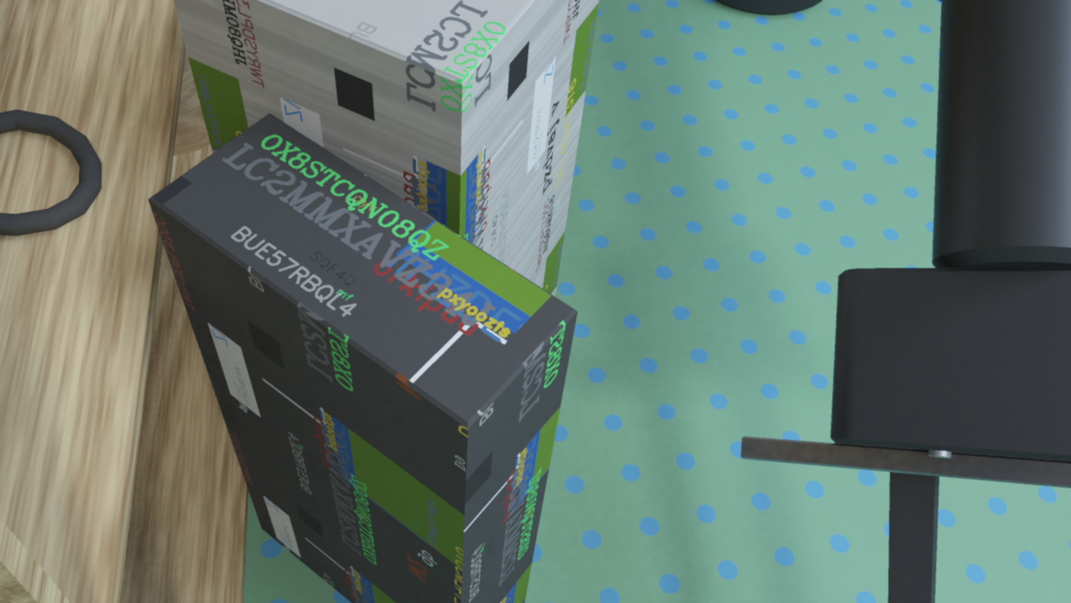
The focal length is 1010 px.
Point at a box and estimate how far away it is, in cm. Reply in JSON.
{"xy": [369, 371], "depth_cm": 21.3}
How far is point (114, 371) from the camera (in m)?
0.235
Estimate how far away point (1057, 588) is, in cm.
38.4
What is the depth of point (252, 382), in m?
0.268
